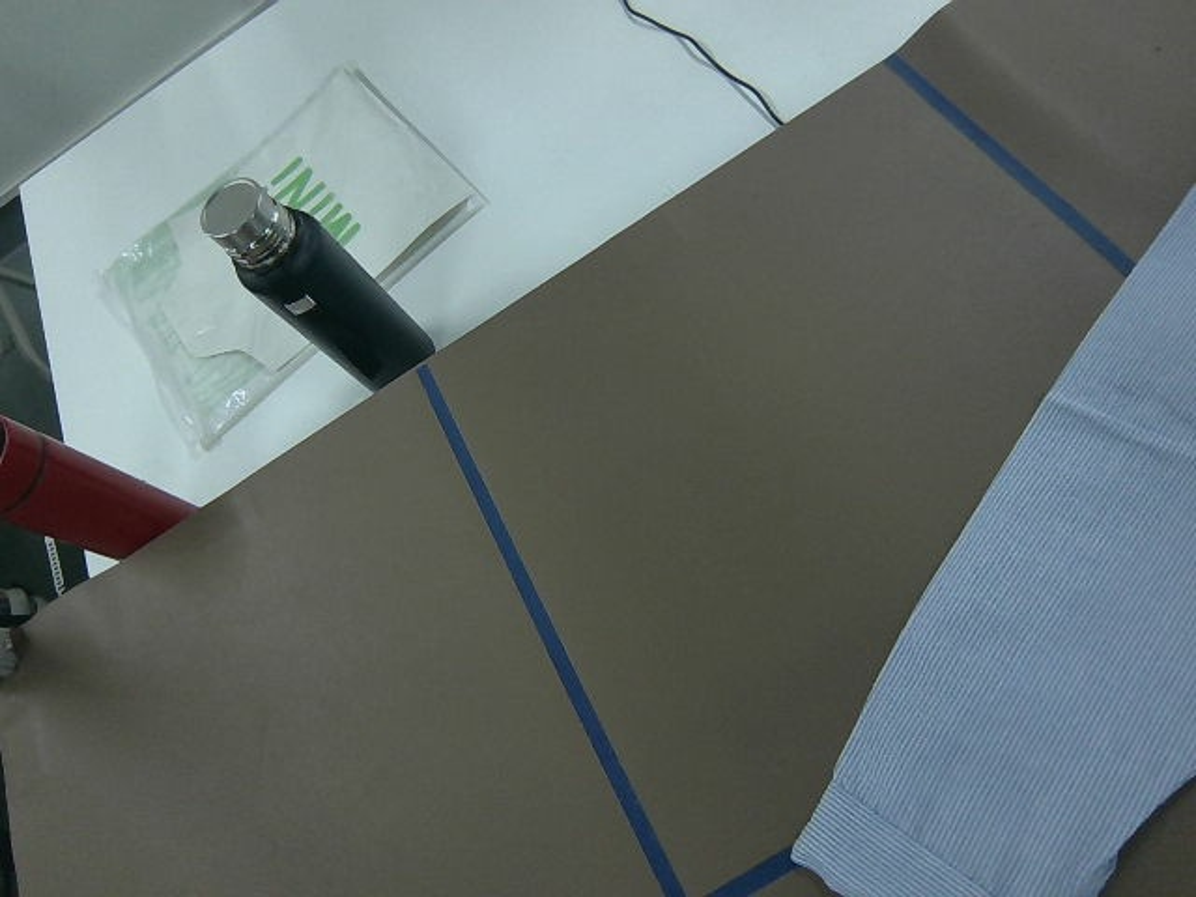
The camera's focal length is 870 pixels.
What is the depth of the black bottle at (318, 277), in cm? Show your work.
True size: about 6.7 cm
Edges: (280, 316), (345, 251)
Size in the image = sqrt((345 - 280)^2 + (316 - 251)^2) = 92 px
Depth = focal length * true size / size in the image = 870 * 6.7 / 92 = 63.4 cm
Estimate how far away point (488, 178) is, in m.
0.838
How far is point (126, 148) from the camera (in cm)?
104.3
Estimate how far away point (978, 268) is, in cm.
53.1
